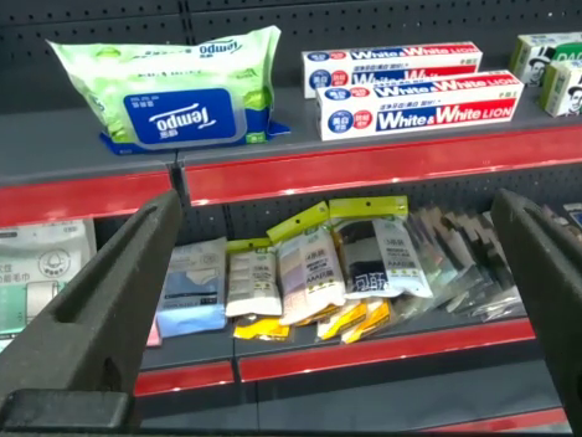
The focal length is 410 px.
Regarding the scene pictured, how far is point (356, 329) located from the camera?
68.5cm

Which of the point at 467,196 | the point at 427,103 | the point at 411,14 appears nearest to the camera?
the point at 427,103

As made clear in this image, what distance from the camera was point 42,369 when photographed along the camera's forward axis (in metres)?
0.069

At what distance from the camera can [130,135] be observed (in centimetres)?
39.9

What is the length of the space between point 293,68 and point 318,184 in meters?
0.226

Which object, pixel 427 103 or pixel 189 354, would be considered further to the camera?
pixel 189 354

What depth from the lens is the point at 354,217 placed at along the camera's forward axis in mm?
800

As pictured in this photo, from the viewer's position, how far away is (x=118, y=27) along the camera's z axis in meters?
0.583

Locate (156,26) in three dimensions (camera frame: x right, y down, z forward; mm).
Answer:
(-192, -273, 587)

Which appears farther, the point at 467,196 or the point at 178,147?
the point at 467,196

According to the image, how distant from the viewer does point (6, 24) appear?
56.1cm

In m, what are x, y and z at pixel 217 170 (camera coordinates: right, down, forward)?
(-0.073, -0.047, 0.404)

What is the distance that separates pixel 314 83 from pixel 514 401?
0.938 meters

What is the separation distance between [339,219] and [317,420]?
0.507m

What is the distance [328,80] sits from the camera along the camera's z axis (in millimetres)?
473

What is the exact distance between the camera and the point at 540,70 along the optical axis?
19.06 inches

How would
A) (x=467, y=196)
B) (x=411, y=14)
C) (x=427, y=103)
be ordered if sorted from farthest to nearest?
(x=467, y=196) → (x=411, y=14) → (x=427, y=103)

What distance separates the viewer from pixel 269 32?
35.5 cm

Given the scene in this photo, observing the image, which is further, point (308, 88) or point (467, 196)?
point (467, 196)

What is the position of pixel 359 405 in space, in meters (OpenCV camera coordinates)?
(0.162, 0.451, 0.987)

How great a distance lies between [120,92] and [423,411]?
0.956 meters

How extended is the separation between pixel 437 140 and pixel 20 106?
492 millimetres

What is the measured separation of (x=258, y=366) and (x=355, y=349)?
0.547 feet
